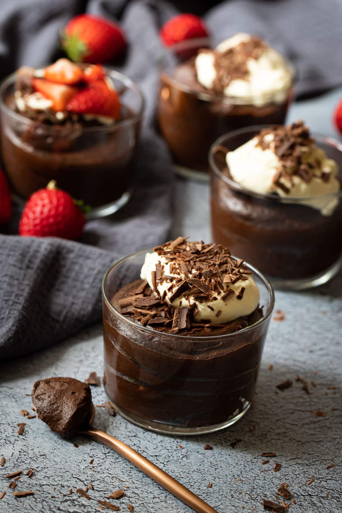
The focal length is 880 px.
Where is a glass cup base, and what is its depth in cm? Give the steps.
Position in the image: (177, 429)
Edges: (113, 407), (243, 415)
Apparent size = √((243 − 113)² + (415 − 407)²) = 130 px
Actual size ≈ 6.4 cm
Distance from the camera = focal length × actual size ÷ apparent size = 880 × 6.4 ÷ 130 = 43.3 cm
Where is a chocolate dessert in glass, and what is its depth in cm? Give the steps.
Position in the image: (184, 335)
Edges: (173, 432), (193, 243)
Apparent size = √((193 − 173)² + (432 − 243)²) = 190 px
Actual size ≈ 9.2 cm
Distance from the camera = focal length × actual size ÷ apparent size = 880 × 9.2 ÷ 190 = 42.6 cm
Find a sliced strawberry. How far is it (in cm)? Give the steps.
Position in the image: (96, 101)
Edges: (69, 100), (119, 101)
Apparent size = √((119 − 69)² + (101 − 100)²) = 50 px
Actual size ≈ 3.3 cm
Distance from the camera = focal length × actual size ÷ apparent size = 880 × 3.3 ÷ 50 = 58.1 cm
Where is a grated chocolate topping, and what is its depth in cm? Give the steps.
Position in the image: (186, 281)
Edges: (135, 317), (232, 257)
Apparent size = √((232 − 135)² + (317 − 257)²) = 114 px
Actual size ≈ 5.5 cm
Distance from the camera = focal length × actual size ÷ apparent size = 880 × 5.5 ÷ 114 = 42.5 cm
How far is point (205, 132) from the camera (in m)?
0.64
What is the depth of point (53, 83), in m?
0.59
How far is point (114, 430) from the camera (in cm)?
43.7
